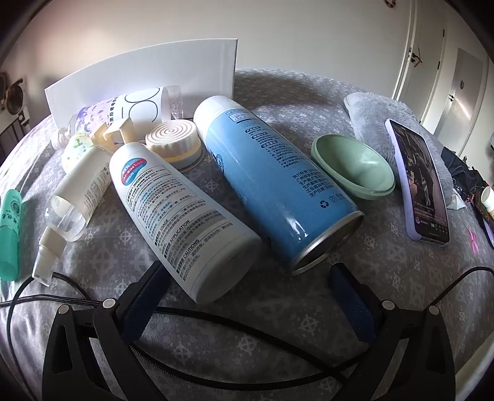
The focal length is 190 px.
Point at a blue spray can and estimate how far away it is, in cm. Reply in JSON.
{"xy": [304, 215], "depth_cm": 8.2}
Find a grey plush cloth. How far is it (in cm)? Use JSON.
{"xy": [369, 110], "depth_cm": 20.0}
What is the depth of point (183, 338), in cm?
7.7
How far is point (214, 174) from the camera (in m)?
0.153
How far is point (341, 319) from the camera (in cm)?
8.5
